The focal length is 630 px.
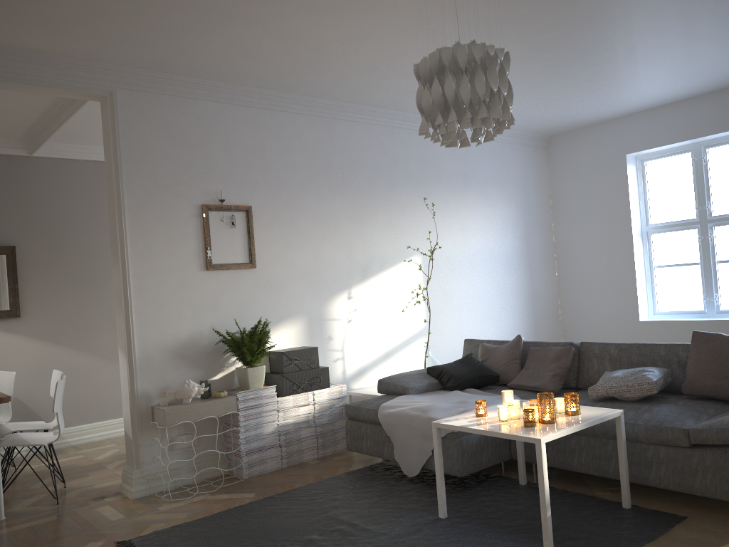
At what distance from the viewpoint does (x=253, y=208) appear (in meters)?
4.75

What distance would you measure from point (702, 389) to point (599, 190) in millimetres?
3558

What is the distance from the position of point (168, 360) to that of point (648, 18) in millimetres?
3816

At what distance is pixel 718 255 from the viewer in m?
6.08

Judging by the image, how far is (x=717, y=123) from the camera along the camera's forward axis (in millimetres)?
5794

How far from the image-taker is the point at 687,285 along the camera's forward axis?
632 centimetres

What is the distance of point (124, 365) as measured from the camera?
414cm

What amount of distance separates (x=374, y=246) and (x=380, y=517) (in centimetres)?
264

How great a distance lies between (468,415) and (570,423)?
56 centimetres

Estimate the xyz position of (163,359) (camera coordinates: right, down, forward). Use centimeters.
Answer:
(-135, 51, 424)

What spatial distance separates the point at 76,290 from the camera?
5928 millimetres

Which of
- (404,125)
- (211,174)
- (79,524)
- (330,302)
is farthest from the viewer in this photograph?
(404,125)

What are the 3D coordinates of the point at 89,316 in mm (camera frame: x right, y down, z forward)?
(-2610, 314, 5987)

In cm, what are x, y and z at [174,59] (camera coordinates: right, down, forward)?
(-122, -144, 405)

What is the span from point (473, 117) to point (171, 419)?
2.74m

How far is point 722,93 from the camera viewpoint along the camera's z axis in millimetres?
5745

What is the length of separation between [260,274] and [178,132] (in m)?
1.17

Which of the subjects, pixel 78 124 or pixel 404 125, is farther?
pixel 404 125

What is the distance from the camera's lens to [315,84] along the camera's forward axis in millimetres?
4737

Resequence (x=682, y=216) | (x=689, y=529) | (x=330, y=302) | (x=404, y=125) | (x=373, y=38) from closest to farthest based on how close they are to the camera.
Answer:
1. (x=689, y=529)
2. (x=373, y=38)
3. (x=330, y=302)
4. (x=404, y=125)
5. (x=682, y=216)

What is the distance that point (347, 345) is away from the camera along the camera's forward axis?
524 cm

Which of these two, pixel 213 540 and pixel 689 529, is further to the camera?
pixel 213 540

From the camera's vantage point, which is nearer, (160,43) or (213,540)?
(213,540)
